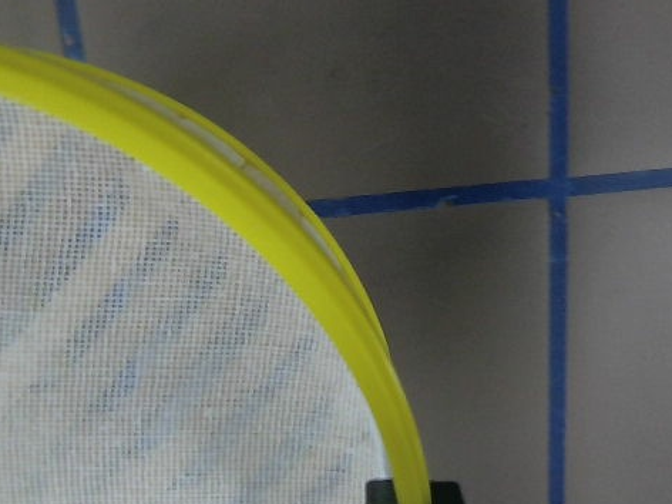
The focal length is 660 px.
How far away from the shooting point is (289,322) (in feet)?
0.50

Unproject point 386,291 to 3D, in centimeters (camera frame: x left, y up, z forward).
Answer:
(-2.7, -2.1, 35.4)

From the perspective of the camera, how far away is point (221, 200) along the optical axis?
0.12 meters

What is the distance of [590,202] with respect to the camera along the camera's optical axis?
345 mm

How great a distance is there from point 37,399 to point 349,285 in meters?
0.09

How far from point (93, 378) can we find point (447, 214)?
223mm

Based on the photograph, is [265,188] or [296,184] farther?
[296,184]

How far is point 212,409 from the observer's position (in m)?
0.16

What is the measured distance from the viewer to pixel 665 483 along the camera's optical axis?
0.38 metres

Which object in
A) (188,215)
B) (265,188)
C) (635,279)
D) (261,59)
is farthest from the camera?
(635,279)

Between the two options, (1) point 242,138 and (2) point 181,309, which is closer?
(2) point 181,309

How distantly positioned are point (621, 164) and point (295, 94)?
172mm

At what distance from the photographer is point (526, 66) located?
331 millimetres

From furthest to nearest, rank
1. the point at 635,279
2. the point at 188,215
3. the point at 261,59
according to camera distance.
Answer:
1. the point at 635,279
2. the point at 261,59
3. the point at 188,215

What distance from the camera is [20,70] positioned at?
0.11 metres

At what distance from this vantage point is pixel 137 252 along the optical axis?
152 millimetres

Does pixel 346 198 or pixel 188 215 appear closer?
pixel 188 215

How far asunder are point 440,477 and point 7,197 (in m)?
0.30

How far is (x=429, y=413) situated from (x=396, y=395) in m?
0.25

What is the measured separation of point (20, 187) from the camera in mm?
149

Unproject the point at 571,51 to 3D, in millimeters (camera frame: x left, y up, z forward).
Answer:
(-117, 100, 330)

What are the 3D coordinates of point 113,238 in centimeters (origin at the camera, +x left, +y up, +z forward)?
(5.0, 0.3, 15.2)

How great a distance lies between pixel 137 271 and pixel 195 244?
0.02m
